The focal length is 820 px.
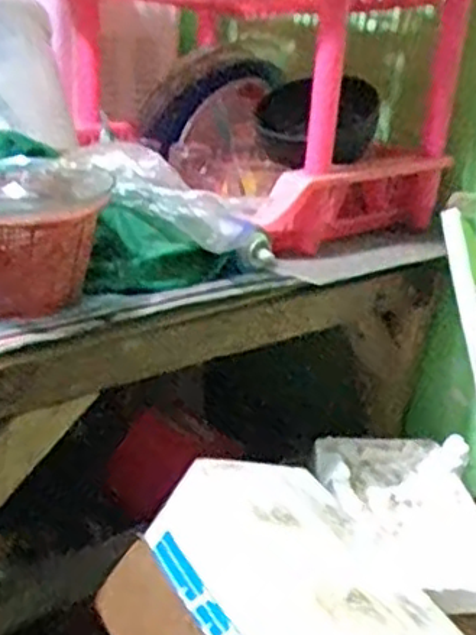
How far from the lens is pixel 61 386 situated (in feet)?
2.37

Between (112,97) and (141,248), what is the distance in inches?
18.66

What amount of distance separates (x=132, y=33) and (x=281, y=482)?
2.232ft

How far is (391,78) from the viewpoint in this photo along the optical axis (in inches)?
45.19

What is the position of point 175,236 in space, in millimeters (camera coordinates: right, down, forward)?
(-62, -78, 822)

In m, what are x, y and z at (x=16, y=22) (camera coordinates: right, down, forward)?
(-0.248, -0.326, 0.948)

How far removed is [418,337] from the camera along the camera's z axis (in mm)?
1116

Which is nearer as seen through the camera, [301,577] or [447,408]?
[301,577]

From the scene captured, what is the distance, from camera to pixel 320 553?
0.72 meters

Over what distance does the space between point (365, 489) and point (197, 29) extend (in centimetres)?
73.0

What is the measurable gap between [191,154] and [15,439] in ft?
1.72

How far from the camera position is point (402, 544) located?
3.160 feet

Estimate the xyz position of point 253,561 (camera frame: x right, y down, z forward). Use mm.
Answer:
(14, 210, 690)

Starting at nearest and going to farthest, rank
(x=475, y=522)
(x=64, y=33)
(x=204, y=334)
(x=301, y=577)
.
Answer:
(x=301, y=577) < (x=204, y=334) < (x=475, y=522) < (x=64, y=33)

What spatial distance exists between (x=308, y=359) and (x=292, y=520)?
1.053 feet

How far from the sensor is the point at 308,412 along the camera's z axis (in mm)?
1085

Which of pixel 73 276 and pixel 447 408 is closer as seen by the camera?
pixel 73 276

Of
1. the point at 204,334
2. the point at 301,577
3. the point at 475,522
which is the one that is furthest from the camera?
the point at 475,522

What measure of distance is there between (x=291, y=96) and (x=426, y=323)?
1.132 ft

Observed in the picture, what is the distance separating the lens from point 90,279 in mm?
787

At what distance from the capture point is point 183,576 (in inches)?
28.74

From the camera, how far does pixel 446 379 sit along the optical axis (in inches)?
47.02

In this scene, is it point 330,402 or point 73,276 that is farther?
point 330,402
